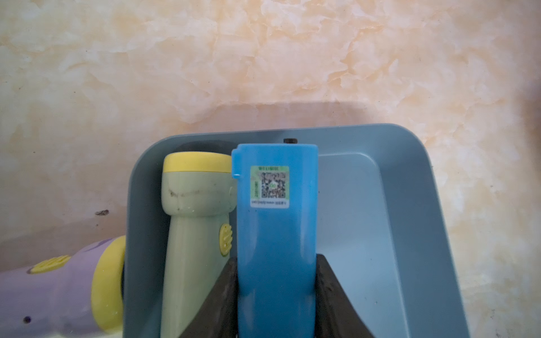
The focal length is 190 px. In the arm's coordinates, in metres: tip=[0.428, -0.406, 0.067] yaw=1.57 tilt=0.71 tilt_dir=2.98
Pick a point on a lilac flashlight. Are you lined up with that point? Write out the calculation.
Lilac flashlight: pixel (58, 292)
Going straight down, the gripper lands at: (272, 269)
Error right in the image ~ -0.101 m
Error up in the image ~ -0.008 m
Image right, in the arm's axes = (cos(yaw), sin(yaw)) = (cos(1.57), sin(1.57)) = (0.001, 1.000)
Image up, in the arm's axes = (-sin(yaw), cos(yaw)) = (-1.000, 0.001)
Move = error right * image right + error up * image up = -0.101 * (0.001, 1.000) + (-0.008) * (-1.000, 0.001) = (0.008, -0.101) m
Target = tip + move = (0.428, -0.406) + (0.008, -0.101) = (0.436, -0.507) m
Length of the move = sqrt(0.008**2 + (-0.101)**2) = 0.101 m
Lined up (within 0.02 m)? 0.101 >= 0.02, so no
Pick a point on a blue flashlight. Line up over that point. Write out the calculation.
Blue flashlight: pixel (276, 234)
Going straight down, the gripper lands at: (272, 269)
Error right in the image ~ -0.003 m
Error up in the image ~ 0.020 m
Image right, in the arm's axes = (cos(yaw), sin(yaw)) = (cos(1.57), sin(1.57)) = (0.001, 1.000)
Image up, in the arm's axes = (-sin(yaw), cos(yaw)) = (-1.000, 0.001)
Move = error right * image right + error up * image up = -0.003 * (0.001, 1.000) + 0.020 * (-1.000, 0.001) = (-0.020, -0.003) m
Target = tip + move = (0.428, -0.406) + (-0.020, -0.003) = (0.408, -0.409) m
Length of the move = sqrt((-0.020)**2 + (-0.003)**2) = 0.02022 m
Lined up before moving (within 0.02 m)? 0.02022 >= 0.02, so no
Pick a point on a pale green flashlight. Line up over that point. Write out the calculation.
Pale green flashlight: pixel (193, 248)
Going straight down, the gripper lands at: (272, 269)
Error right in the image ~ -0.040 m
Error up in the image ~ 0.010 m
Image right, in the arm's axes = (cos(yaw), sin(yaw)) = (cos(1.57), sin(1.57)) = (0.001, 1.000)
Image up, in the arm's axes = (-sin(yaw), cos(yaw)) = (-1.000, 0.001)
Move = error right * image right + error up * image up = -0.040 * (0.001, 1.000) + 0.010 * (-1.000, 0.001) = (-0.010, -0.040) m
Target = tip + move = (0.428, -0.406) + (-0.010, -0.040) = (0.418, -0.446) m
Length of the move = sqrt((-0.010)**2 + (-0.040)**2) = 0.041 m
Lined up before moving (within 0.02 m)? 0.041 >= 0.02, so no
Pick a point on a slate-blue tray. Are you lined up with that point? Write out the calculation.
Slate-blue tray: pixel (410, 234)
Going straight down, the gripper lands at: (272, 269)
Error right in the image ~ 0.107 m
Error up in the image ~ 0.011 m
Image right, in the arm's axes = (cos(yaw), sin(yaw)) = (cos(1.57), sin(1.57)) = (0.001, 1.000)
Image up, in the arm's axes = (-sin(yaw), cos(yaw)) = (-1.000, 0.001)
Move = error right * image right + error up * image up = 0.107 * (0.001, 1.000) + 0.011 * (-1.000, 0.001) = (-0.011, 0.107) m
Target = tip + move = (0.428, -0.406) + (-0.011, 0.107) = (0.417, -0.299) m
Length of the move = sqrt((-0.011)**2 + 0.107**2) = 0.108 m
Lined up (within 0.02 m)? 0.108 >= 0.02, so no
